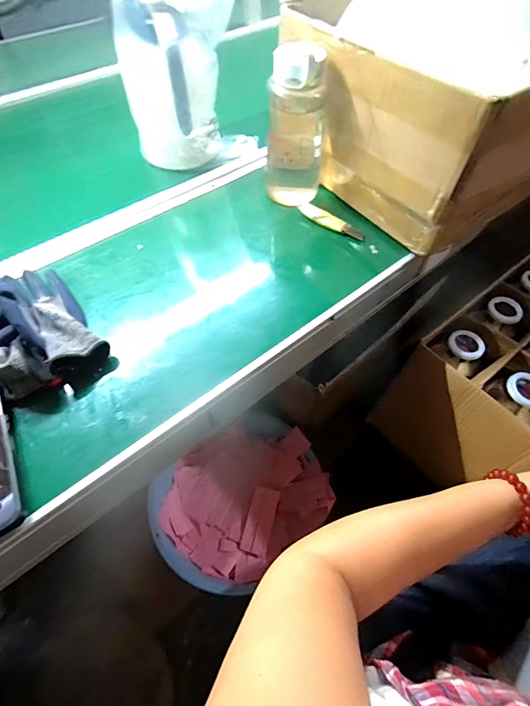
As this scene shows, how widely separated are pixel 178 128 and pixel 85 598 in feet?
3.110

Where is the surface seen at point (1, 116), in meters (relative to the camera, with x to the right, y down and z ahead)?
(-0.487, -0.436, 0.707)

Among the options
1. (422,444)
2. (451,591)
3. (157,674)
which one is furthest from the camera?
(157,674)

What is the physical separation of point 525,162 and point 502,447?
0.473 metres

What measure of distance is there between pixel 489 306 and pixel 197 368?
0.563m

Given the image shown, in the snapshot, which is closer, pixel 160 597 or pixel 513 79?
pixel 513 79

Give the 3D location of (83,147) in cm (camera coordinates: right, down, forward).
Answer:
(-37.4, -42.5, 78.9)

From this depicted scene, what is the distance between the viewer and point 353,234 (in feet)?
1.956

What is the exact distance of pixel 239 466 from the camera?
854mm

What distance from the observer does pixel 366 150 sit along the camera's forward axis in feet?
1.762

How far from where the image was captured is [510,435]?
576 millimetres

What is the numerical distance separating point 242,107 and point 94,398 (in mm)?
939

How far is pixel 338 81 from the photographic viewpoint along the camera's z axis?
1.705 ft

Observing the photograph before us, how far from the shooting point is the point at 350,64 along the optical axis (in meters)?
0.491

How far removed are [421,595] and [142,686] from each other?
2.474 feet

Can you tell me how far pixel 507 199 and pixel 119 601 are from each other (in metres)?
1.133

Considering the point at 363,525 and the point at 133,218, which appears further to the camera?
the point at 133,218

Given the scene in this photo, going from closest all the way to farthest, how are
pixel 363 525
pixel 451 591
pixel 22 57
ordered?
pixel 363 525 < pixel 451 591 < pixel 22 57

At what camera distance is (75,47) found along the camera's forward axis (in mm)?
1133

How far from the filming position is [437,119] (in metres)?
0.434

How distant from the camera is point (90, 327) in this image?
1.601 feet

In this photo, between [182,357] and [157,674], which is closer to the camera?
[182,357]

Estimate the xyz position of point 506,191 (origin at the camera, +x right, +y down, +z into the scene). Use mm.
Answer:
(430, -288, 683)
